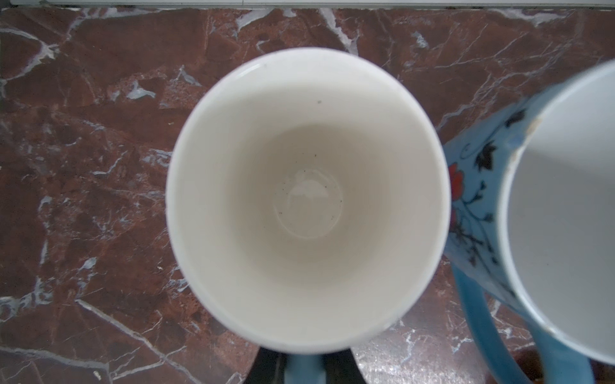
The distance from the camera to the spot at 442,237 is 0.060 metres.
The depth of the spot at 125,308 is 0.183 metres.
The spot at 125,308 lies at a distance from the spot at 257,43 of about 0.234 metres.
